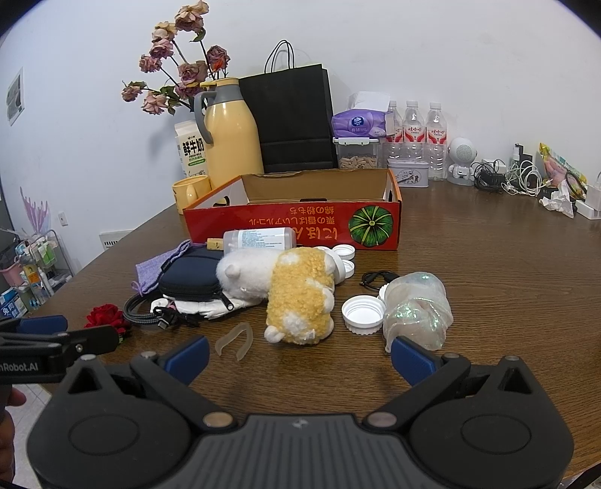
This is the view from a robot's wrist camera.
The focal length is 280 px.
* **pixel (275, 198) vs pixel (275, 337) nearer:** pixel (275, 337)
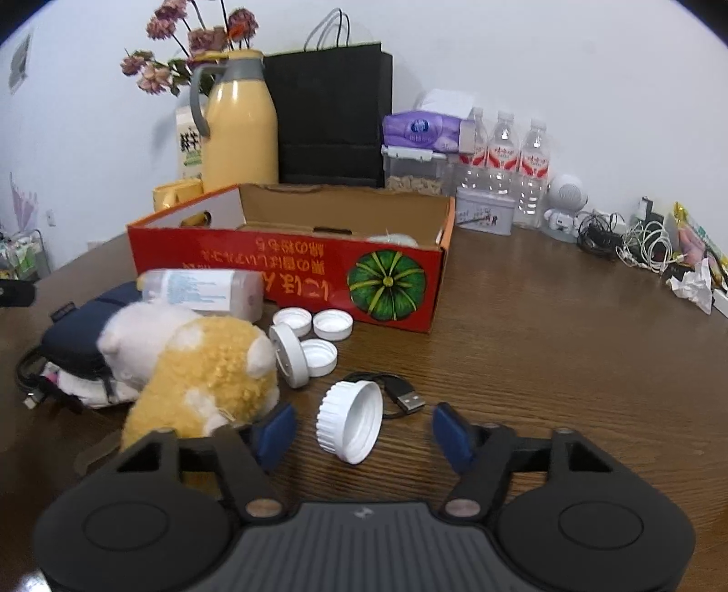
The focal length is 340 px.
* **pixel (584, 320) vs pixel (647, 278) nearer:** pixel (584, 320)
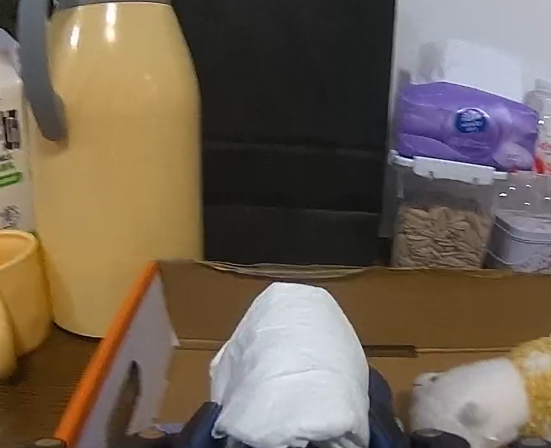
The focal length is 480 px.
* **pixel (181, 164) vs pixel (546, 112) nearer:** pixel (181, 164)
